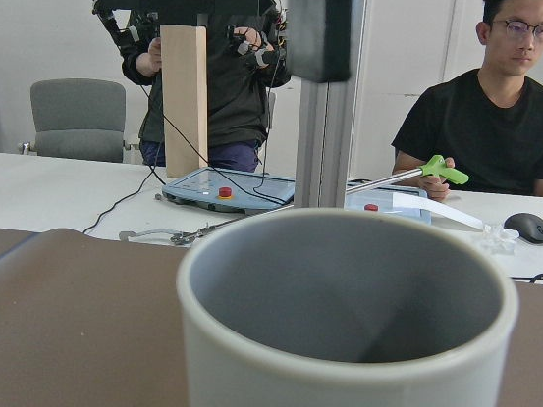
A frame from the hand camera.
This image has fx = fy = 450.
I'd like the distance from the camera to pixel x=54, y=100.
roughly 217.3 cm
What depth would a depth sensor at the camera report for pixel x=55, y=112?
roughly 218.9 cm
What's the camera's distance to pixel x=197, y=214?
roughly 100.3 cm
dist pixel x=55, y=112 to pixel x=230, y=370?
roughly 238.4 cm
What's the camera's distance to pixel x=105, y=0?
roughly 111.4 cm
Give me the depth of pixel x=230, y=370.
roughly 9.2 cm
